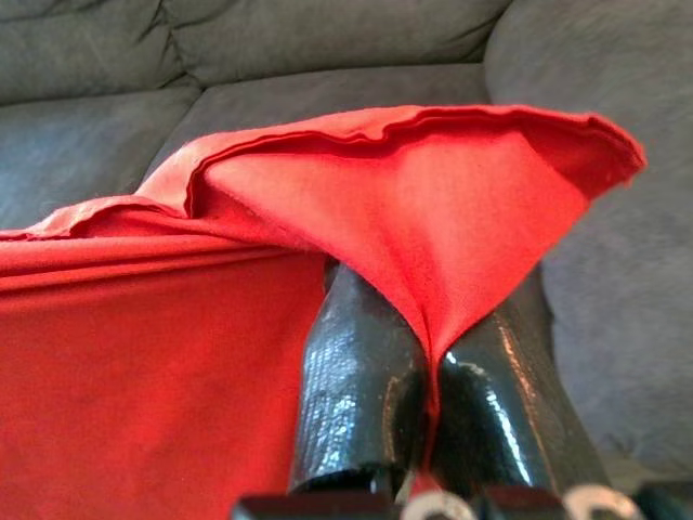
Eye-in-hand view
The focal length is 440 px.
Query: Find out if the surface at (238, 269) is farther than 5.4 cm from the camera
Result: Yes
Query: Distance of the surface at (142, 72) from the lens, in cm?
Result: 73.8
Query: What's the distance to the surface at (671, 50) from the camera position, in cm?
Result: 35.1
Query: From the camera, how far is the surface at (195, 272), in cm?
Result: 10.3
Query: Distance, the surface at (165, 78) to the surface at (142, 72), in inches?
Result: 1.5
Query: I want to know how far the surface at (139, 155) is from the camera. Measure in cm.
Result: 66.8
